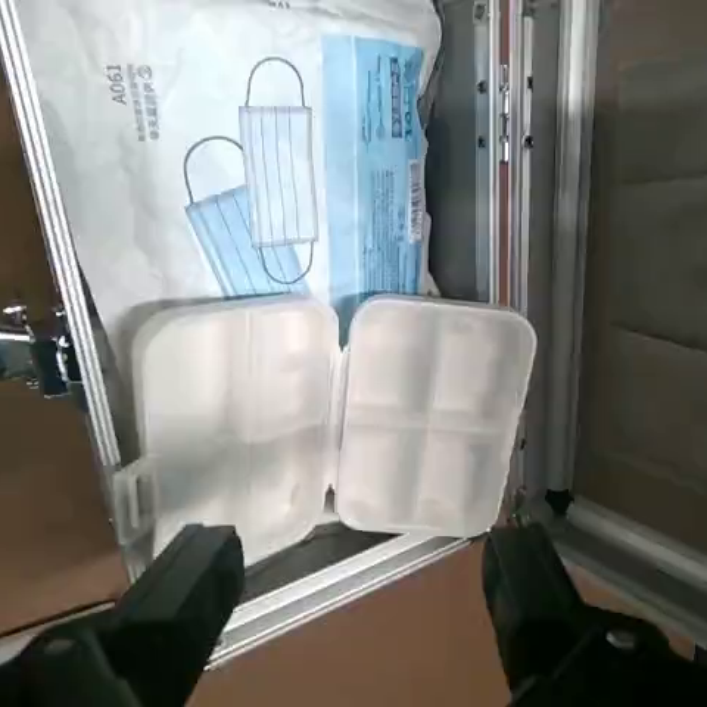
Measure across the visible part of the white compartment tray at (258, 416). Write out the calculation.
Actual size ≈ 14.8 cm
Edges: (140, 429), (516, 429)
Size in pixels = 516 − 140 = 376 px
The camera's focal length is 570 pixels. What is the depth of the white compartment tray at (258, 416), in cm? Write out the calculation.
Distance from the camera = focal length × actual size ÷ size in pixels = 570 × 14.8 ÷ 376 = 22.4 cm
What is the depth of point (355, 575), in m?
0.246
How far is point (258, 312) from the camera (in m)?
0.207
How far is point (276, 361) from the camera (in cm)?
21.6
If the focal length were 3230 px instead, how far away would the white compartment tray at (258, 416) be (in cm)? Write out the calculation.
Distance from the camera = focal length × actual size ÷ size in pixels = 3230 × 14.8 ÷ 376 = 127.1 cm
